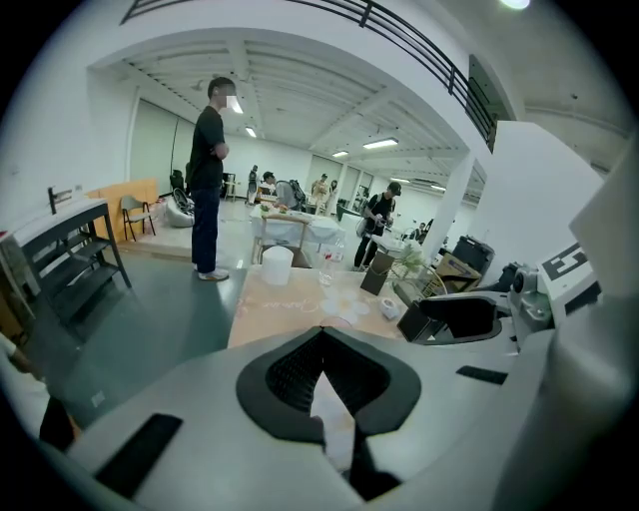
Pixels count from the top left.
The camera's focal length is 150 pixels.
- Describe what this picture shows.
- A wide-angle view from a robot's gripper shows a large white-walled room with a railing above, several people standing around, and tables holding various items.
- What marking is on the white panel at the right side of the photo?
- It has a bold black-and-white geometric marking on it.
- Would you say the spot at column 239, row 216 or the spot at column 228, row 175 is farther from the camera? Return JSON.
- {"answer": "spot at column 228, row 175"}
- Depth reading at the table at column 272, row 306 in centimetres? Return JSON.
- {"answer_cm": 41}
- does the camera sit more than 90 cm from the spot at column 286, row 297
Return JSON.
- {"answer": false}
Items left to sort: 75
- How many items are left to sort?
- There are 75 items left to sort.
